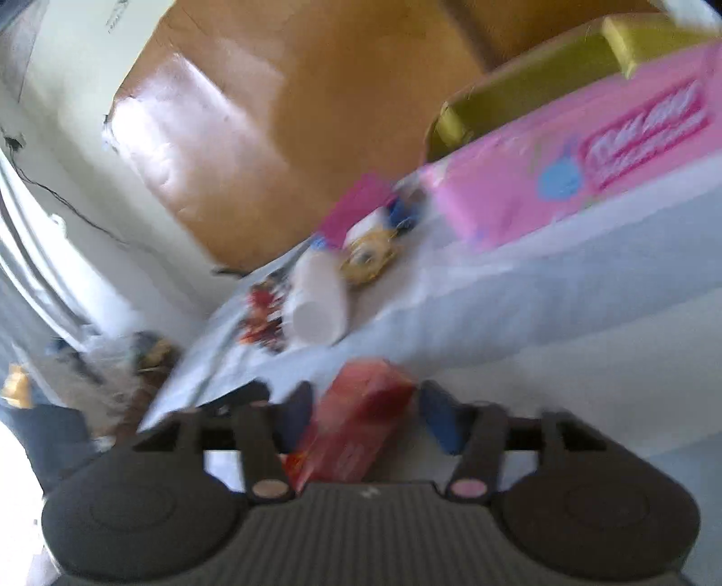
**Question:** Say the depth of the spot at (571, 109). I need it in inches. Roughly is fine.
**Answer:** Maybe 5in.

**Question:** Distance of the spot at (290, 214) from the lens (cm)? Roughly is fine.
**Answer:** 63cm or so.

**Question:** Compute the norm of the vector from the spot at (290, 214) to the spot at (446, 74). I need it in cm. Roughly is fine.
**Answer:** Roughly 39cm in a straight line.

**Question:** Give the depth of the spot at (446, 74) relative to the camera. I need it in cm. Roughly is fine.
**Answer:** I'd say 39cm.

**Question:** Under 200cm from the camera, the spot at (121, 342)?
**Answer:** Yes

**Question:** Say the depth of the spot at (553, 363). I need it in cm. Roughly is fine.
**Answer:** It's roughly 12cm from the lens.

